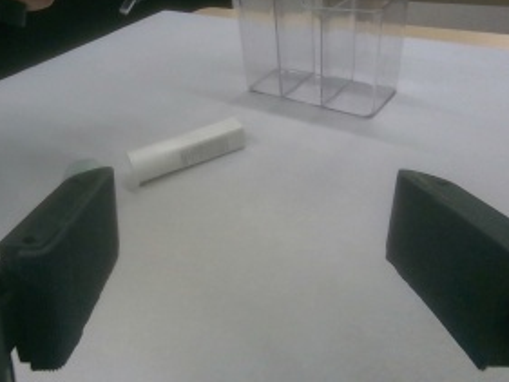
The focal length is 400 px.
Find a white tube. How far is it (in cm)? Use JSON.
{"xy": [187, 154], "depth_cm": 28.9}
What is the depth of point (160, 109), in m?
0.39
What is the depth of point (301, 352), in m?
0.17
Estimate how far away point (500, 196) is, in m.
0.23
